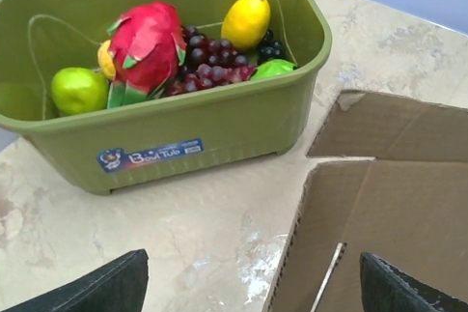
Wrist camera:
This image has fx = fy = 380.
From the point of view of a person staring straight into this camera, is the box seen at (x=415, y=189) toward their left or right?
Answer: left
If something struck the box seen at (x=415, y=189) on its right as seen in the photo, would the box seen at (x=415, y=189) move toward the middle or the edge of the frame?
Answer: the middle
